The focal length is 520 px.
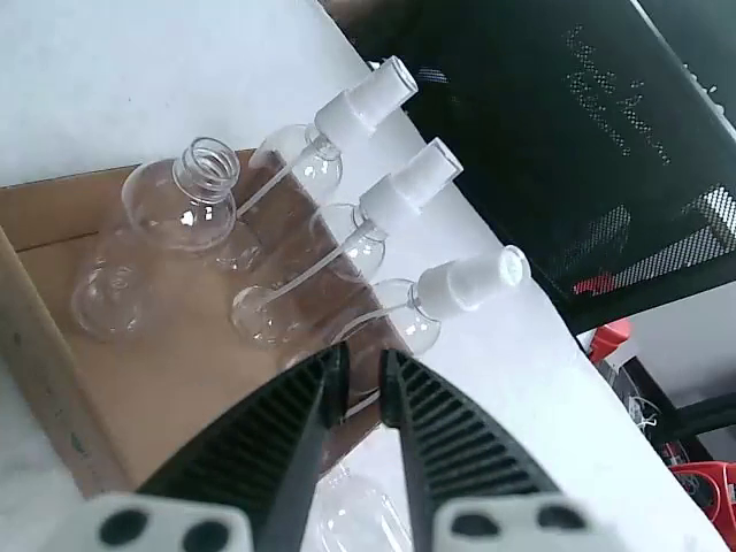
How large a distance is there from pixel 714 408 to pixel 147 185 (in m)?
2.149

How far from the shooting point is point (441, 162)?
0.676 ft

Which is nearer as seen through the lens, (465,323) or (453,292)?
(453,292)

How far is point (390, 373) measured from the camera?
0.122 meters

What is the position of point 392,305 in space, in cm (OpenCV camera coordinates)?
(0.7, 1.3, 23.1)

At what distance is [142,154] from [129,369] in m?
0.132

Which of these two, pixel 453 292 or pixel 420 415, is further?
pixel 453 292

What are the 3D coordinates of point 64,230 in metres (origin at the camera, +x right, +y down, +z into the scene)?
(-0.143, -0.021, 0.238)

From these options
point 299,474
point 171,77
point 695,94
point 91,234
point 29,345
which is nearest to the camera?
point 299,474

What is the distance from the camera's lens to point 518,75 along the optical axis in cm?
57.0

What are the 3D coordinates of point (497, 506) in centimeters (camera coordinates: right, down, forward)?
(1.8, 3.4, 7.8)

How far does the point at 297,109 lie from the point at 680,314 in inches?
76.48

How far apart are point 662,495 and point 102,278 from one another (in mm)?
525

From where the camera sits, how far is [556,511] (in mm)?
77

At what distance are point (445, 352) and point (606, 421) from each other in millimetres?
214

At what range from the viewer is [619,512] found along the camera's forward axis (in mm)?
442

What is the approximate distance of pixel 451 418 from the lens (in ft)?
0.338

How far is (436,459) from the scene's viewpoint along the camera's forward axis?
9.2 centimetres

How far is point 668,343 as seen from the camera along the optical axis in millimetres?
1987

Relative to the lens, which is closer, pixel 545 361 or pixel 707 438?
pixel 545 361

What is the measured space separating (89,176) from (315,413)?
0.168m

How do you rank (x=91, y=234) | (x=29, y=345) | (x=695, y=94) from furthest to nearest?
(x=695, y=94)
(x=91, y=234)
(x=29, y=345)

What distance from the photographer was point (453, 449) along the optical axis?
9.4cm
